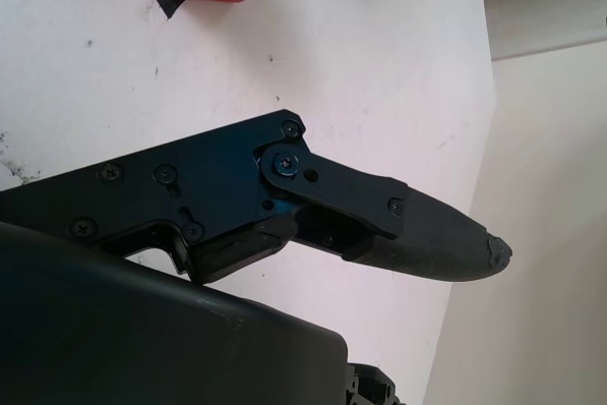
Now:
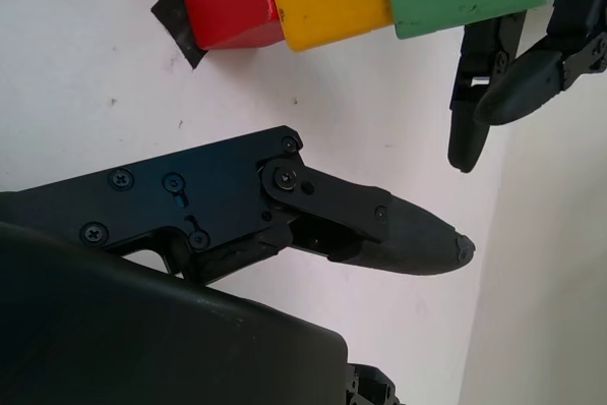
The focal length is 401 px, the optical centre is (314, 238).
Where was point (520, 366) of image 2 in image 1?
[499, 329]
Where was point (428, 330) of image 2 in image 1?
[408, 289]
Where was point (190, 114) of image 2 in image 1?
[166, 62]
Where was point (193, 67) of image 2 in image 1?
[168, 17]
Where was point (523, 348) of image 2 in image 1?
[502, 312]
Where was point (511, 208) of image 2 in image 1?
[497, 178]
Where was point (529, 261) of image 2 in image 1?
[512, 229]
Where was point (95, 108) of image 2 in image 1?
[72, 50]
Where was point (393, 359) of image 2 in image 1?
[372, 314]
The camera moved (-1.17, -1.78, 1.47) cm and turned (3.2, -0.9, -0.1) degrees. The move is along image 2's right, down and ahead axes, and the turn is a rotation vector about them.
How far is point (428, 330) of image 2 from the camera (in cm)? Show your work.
In image 1: (408, 289)
Lens distortion: small
Without the rotation = (408, 289) rotated by (-3.2, 0.9, 0.1) degrees = (415, 312)
Disparity in y = 312 - 330 = -18 px
Pixels from centre = 312 - 238 = 74 px
Depth = (focal length · move down - pixels from centre · move ahead) / disparity = (401 · (-1.78) - 74 · 1.47) / (-18) = (-713.78 - 108.78) / (-18) = -822.56 / (-18) = 45.7 cm
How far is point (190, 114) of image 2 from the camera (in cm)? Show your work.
In image 1: (166, 62)
Lens distortion: small
Without the rotation = (166, 62) rotated by (-3.2, 0.9, 0.1) degrees = (177, 89)
Disparity in y = 89 - 114 = -25 px
Pixels from centre = 89 - 238 = -149 px
Depth = (focal length · move down - pixels from centre · move ahead) / disparity = (401 · (-1.78) - (-149) · 1.47) / (-25) = (-713.78 - (-219.03)) / (-25) = -494.75 / (-25) = 19.8 cm
